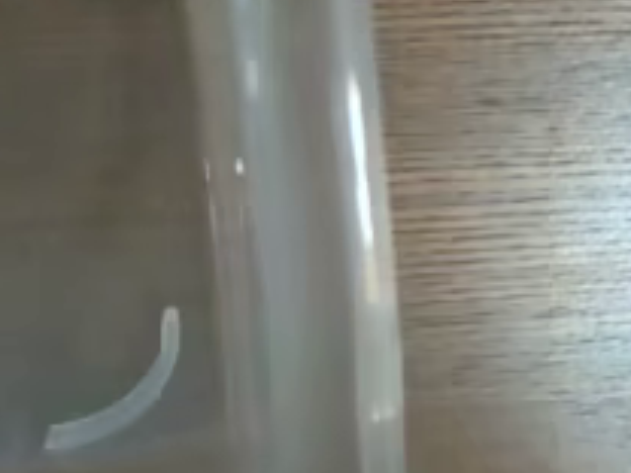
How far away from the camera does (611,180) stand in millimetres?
171

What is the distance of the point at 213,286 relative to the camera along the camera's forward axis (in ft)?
0.57

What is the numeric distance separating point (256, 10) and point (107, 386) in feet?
0.26

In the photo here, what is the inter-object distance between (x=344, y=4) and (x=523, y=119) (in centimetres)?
3.7

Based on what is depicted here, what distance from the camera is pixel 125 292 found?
173 mm

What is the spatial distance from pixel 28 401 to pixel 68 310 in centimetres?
2.3

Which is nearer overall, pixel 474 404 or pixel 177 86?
pixel 177 86

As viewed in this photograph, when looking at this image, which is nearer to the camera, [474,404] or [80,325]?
[80,325]

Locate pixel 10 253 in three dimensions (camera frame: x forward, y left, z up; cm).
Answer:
(16.6, 5.1, -0.3)

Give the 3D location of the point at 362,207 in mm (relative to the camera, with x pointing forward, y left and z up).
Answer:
(168, -8, 5)

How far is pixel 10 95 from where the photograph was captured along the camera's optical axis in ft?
0.49

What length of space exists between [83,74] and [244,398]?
72mm

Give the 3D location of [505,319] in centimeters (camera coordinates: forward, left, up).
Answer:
(18.6, -3.6, -1.5)

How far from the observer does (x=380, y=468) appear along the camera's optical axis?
8.03 inches

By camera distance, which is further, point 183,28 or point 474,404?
point 474,404

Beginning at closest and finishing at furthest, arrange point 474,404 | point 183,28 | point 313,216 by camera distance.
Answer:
point 183,28 → point 313,216 → point 474,404

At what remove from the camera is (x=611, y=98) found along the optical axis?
161 mm

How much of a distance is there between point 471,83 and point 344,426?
0.08m

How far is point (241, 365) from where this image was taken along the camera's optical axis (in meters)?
0.18

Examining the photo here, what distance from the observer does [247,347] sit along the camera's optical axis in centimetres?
18.3

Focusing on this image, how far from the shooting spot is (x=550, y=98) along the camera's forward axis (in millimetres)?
160

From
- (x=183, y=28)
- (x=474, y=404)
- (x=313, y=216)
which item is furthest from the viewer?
(x=474, y=404)

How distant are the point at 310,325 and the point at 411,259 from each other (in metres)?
0.02
